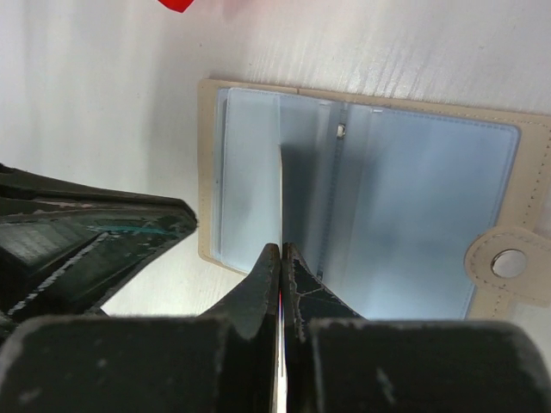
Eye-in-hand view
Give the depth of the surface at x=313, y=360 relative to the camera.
1.3 inches
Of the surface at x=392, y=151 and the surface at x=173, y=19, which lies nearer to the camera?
The surface at x=392, y=151
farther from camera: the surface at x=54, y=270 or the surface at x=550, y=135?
The surface at x=54, y=270
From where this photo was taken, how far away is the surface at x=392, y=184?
5.9 inches
